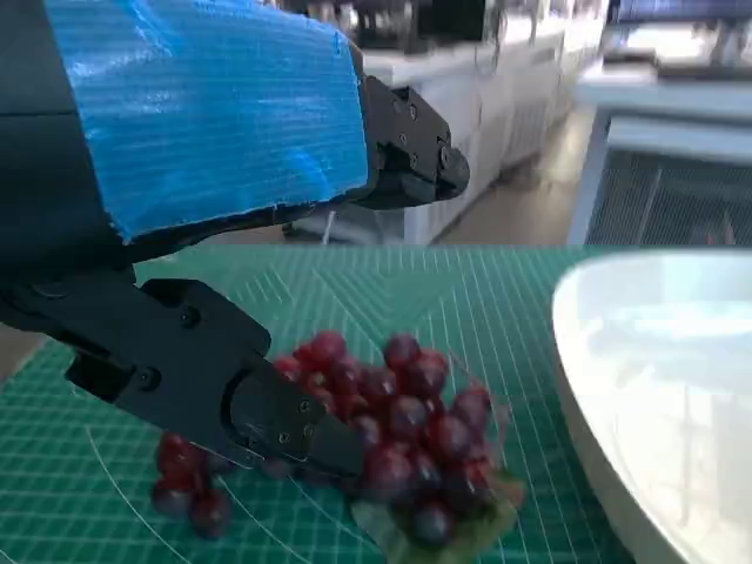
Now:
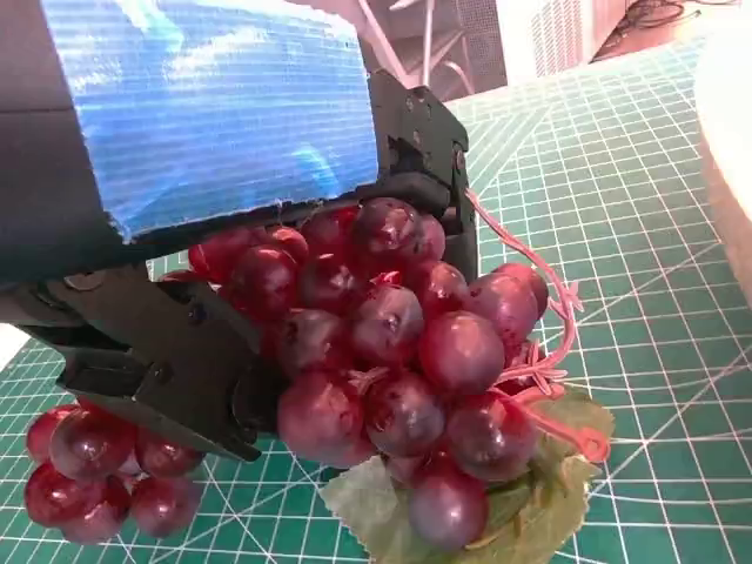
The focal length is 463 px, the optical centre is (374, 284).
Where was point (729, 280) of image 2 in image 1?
[559, 411]
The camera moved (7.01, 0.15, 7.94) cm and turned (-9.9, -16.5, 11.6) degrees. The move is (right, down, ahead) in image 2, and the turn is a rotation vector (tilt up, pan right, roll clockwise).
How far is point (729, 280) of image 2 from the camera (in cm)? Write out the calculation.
Match in image 1: (559, 411)
Lens distortion: small
With the camera's turn undone = (559, 411) rotated by (9.9, 16.5, -11.6) degrees = (749, 283)
Disparity in x = 749 - 729 = 20 px
Pixels from centre = 749 - 374 = 375 px
Depth = (focal length * move right - pixels from centre * move ahead) / disparity = (463 * 7.01 - 375 * 7.94) / 20 = (3245.63 - 2977.5) / 20 = 268.13 / 20 = 13.4 cm
